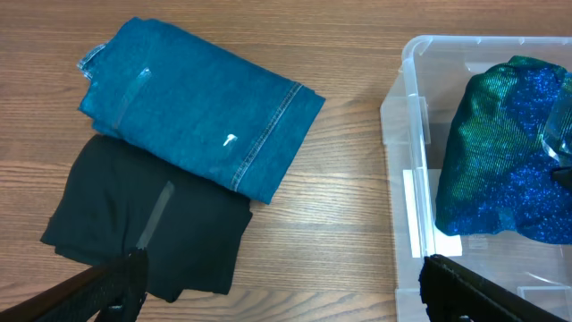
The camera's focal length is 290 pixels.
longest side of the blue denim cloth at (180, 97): 31.1 cm
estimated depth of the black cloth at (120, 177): 37.5 cm
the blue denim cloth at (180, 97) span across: 17.7 cm
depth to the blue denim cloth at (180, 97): 38.6 cm
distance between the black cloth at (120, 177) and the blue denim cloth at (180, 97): 13.0 cm
